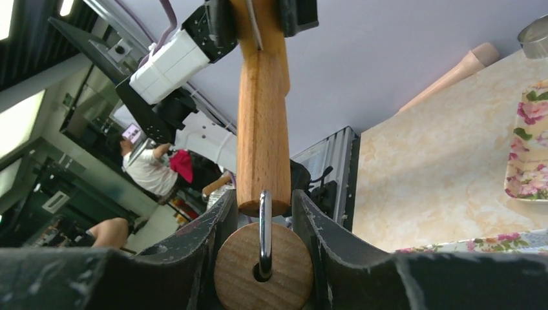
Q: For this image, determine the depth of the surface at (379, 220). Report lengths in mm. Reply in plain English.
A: Around 471mm.
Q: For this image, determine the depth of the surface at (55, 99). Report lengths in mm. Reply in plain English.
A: Around 4148mm.
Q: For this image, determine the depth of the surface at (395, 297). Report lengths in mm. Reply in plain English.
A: Around 31mm.
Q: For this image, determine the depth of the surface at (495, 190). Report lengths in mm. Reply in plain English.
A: Around 361mm.
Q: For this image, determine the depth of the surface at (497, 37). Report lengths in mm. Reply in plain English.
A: Around 551mm.
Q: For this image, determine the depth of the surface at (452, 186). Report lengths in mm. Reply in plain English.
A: Around 412mm.
